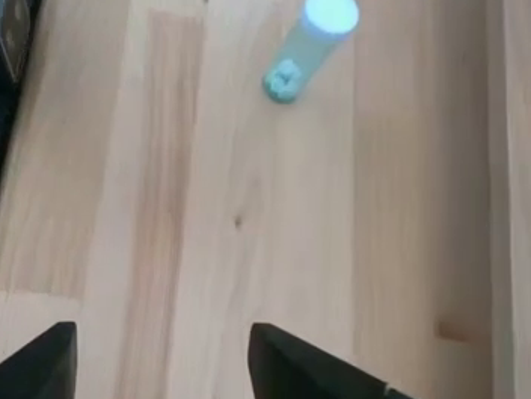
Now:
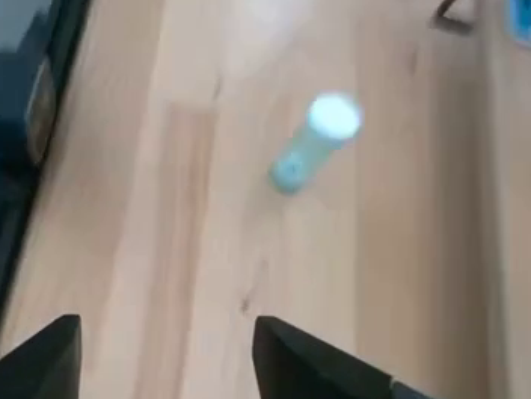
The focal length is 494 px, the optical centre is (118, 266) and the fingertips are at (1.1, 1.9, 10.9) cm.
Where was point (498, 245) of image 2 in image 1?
[502, 144]
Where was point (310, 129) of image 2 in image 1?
[304, 30]
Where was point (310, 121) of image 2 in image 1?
[304, 21]
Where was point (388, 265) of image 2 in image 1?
[387, 176]
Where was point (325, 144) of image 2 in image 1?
[321, 45]
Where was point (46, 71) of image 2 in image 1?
out of view
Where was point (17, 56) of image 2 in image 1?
out of view
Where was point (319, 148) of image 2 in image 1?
[315, 51]
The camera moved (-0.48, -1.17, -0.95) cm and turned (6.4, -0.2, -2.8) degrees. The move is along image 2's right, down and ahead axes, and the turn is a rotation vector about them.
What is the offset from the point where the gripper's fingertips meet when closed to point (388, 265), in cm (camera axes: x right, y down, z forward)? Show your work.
Match in image 1: (387, 176)
Lens distortion: small
Without the rotation = (387, 176) rotated by (-6.4, 0.2, 2.8) degrees = (389, 245)
Shift in y = 245 - 265 = -20 px
Pixels from centre = 245 - 266 = -21 px
Depth = (focal length × move down - pixels from centre × move ahead) / shift = (494 × (-1.17) - (-21) × (-0.95)) / (-20) = (-577.98 - 19.95) / (-20) = -597.93 / (-20) = 29.9 cm
Right of the camera ≈ 16.5 cm
Down from the camera ≈ -0.1 cm
From the fingertips = (right, down, depth) - fingertips = (16.5, -0.1, 29.9) - (1.1, 1.9, 10.9) = (15.4, -2.0, 19.0) cm
Between the fingers? no
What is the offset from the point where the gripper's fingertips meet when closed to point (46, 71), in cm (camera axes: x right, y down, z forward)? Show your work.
Match in image 1: out of view, so can't triangulate
Depth ≈ 25.9 cm
Right of the camera = (x - centre x) × depth / focal length = (46 - 118) × 25.9 / 494 = -3.8 cm
Down from the camera = (y - centre y) × depth / focal length = (71 - 266) × 25.9 / 494 = -10.2 cm
From the fingertips = (right, down, depth) - fingertips = (-3.8, -10.2, 25.9) - (1.1, 1.9, 10.9) = (-4.9, -12.1, 15.0) cm
Between the fingers? no
